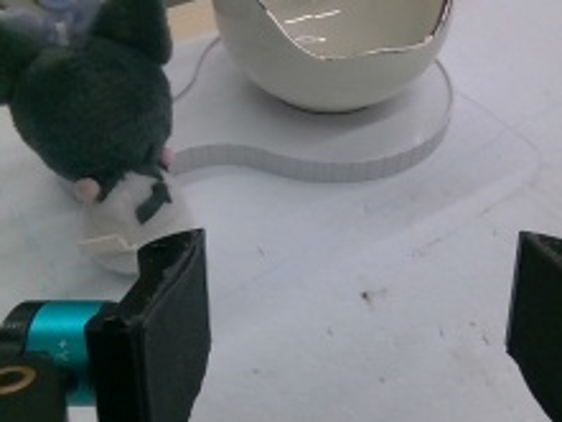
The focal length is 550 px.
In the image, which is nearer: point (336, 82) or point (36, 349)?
point (36, 349)

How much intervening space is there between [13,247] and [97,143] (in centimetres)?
9.3

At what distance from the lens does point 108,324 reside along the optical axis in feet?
0.237

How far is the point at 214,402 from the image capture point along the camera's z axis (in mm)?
224

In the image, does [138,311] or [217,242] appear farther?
[217,242]

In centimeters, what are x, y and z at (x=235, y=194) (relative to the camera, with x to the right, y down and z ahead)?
(-2.5, -0.9, 30.5)

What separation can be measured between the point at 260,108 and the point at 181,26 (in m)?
0.148

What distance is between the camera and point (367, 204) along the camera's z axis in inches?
11.95

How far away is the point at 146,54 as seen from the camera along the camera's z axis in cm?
23.5

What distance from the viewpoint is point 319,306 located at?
257 mm

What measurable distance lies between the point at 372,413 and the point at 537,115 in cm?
24.5

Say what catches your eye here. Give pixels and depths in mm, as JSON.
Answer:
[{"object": "plush", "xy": [82, 105], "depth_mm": 217}, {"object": "bowl", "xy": [336, 16], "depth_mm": 358}]

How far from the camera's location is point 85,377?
76mm

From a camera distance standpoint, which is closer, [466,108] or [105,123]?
[105,123]

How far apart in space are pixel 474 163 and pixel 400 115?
2.10 inches

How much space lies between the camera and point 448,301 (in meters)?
0.262

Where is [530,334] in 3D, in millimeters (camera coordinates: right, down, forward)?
(44, 22, 93)

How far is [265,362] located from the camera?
238 mm
